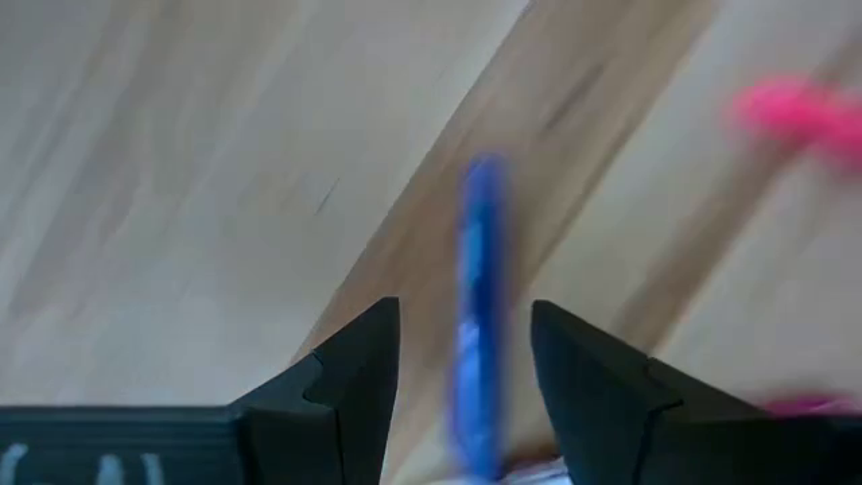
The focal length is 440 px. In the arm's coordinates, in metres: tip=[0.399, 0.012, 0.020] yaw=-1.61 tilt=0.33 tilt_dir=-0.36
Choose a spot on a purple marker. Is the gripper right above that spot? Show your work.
Purple marker: at (478, 297)
Going straight down, the gripper lands at: (468, 316)
Offset right in the picture ≈ 0.003 m
Offset up in the picture ≈ 0.005 m
Picture right, in the arm's axes = (cos(yaw), sin(yaw)) = (cos(-1.61), sin(-1.61)) = (-0.039, -0.999)
Picture up, in the arm's axes = (-sin(yaw), cos(yaw)) = (0.999, -0.039)
Move = offset right × picture right + offset up × picture up = 0.003 × (-0.039, -0.999) + 0.005 × (0.999, -0.039) = (0.005, -0.003) m
New position = tip + move = (0.399, 0.012) + (0.005, -0.003) = (0.404, 0.009) m
Distance to move = √(0.005² + (-0.003)²) = 0.006 m
Lined up (within 0.02 m)? 0.006 < 0.02, so yes
